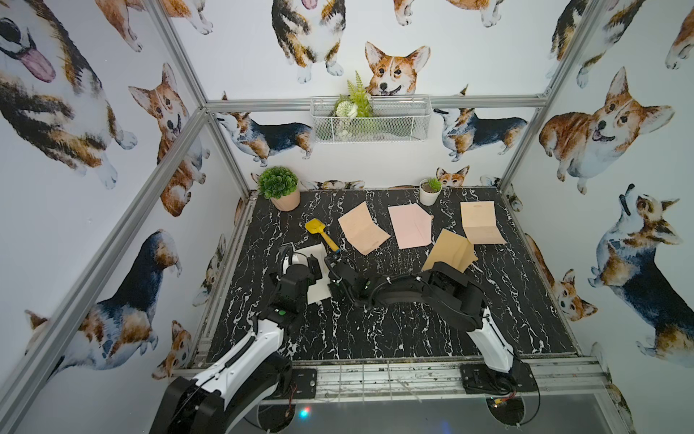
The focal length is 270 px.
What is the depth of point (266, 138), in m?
1.068
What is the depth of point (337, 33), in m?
0.801
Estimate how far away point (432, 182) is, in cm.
111.8
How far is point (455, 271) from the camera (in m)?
0.576
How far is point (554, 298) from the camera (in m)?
0.964
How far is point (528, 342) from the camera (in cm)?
82.3
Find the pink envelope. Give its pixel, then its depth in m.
(412, 226), 1.108 m
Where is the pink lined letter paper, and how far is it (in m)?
(357, 225), 1.066 m
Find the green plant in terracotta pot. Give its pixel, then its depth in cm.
(278, 184), 103.8 cm
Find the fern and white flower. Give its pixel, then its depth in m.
(355, 105), 0.832 m
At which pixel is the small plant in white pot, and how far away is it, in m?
(430, 188), 1.124 m
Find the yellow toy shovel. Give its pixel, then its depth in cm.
(315, 226), 108.5 cm
